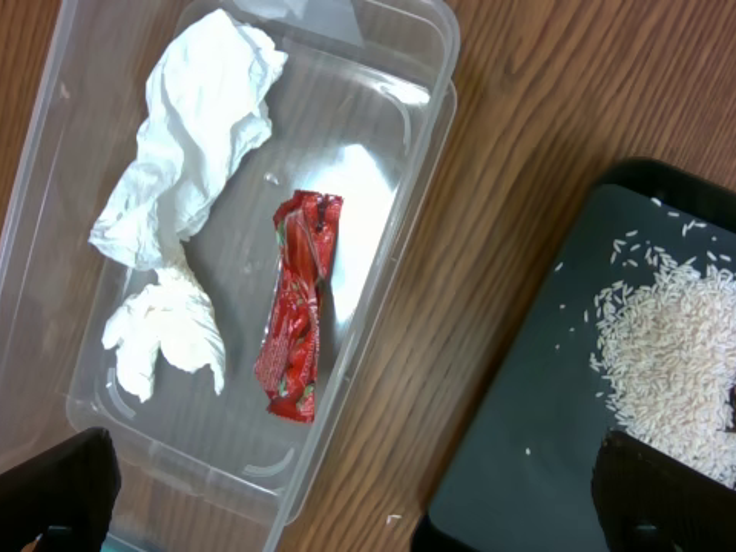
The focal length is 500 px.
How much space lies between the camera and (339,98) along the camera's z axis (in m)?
0.315

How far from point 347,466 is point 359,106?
0.240m

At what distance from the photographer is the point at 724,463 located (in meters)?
0.301

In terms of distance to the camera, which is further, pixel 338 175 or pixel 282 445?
pixel 282 445

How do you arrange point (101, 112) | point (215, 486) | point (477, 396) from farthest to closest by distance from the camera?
1. point (215, 486)
2. point (477, 396)
3. point (101, 112)

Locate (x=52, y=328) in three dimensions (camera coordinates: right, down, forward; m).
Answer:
(-0.200, 0.034, 0.307)

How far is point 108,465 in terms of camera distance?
0.301 feet

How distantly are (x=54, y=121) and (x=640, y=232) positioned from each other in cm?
32.6

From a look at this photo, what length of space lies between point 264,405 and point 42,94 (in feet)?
0.739

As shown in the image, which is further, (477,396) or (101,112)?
(477,396)

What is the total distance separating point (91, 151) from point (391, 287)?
197mm

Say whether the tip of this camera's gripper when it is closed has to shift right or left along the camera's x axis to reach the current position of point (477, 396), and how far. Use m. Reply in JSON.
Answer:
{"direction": "right", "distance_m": 0.074}

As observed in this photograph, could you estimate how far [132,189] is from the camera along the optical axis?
287mm

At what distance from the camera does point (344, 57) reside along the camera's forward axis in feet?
1.016

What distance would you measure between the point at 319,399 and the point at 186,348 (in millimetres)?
94

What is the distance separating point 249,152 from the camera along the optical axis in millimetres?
325

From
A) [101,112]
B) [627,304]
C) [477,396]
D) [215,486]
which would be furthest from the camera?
[215,486]

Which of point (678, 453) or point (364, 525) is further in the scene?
point (364, 525)

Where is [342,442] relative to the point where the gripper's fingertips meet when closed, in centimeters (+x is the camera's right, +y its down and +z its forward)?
(-1.4, 7.9, 24.6)

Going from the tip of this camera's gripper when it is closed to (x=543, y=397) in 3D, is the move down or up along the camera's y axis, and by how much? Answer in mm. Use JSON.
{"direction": "down", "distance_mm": 42}

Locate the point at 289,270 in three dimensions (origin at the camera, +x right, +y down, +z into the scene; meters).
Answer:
(-0.048, -0.003, 0.301)

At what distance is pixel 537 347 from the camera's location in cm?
31.3

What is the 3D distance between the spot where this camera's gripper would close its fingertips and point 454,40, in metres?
0.180

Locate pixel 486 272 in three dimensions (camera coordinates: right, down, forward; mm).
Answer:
(75, -2, 316)

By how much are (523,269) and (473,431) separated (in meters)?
0.109

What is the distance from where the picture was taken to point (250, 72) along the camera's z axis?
292mm

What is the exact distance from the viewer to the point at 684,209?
0.290 metres
